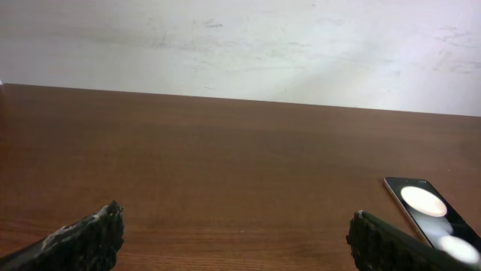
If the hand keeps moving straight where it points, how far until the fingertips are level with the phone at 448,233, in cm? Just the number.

15

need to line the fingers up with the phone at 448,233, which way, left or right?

right

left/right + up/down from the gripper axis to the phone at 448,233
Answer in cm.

26 to the right; 17 down

